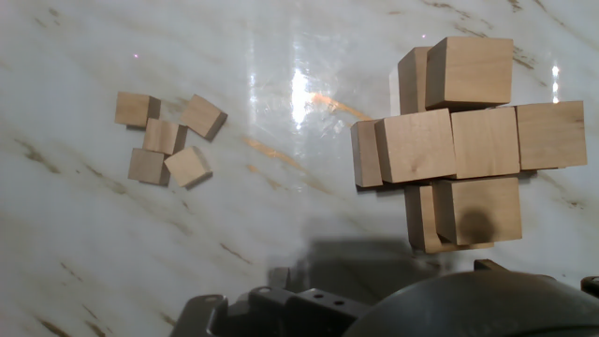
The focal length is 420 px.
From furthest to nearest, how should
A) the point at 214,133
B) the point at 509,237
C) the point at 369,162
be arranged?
the point at 214,133 → the point at 369,162 → the point at 509,237

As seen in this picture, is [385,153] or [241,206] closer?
[385,153]

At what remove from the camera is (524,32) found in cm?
42.3

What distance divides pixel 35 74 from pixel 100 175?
120mm

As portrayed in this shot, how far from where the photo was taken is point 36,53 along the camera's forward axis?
42.4 centimetres

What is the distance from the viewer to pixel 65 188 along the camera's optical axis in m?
0.428

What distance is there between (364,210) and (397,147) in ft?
0.410

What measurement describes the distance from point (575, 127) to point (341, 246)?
0.227 meters

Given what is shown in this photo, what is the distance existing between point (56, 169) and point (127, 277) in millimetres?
130

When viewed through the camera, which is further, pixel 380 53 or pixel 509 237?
pixel 380 53

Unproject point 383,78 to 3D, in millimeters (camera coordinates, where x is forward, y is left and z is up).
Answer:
(425, -78, 92)

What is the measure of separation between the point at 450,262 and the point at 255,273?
0.197 meters

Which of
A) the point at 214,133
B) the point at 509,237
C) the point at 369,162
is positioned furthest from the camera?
the point at 214,133

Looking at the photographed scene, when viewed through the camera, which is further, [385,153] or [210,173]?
[210,173]

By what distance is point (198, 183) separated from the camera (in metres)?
0.428

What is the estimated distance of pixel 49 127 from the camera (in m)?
0.426

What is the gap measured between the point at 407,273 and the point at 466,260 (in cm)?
6.1

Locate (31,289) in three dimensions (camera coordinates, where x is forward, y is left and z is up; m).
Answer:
(0.431, 0.279, -0.121)

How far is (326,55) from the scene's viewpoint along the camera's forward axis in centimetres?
42.4

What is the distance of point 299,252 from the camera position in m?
0.429

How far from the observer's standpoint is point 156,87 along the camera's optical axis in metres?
0.425

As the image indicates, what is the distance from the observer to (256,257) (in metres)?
0.429

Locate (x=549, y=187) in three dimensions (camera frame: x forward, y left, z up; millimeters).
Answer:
(427, -245, -18)
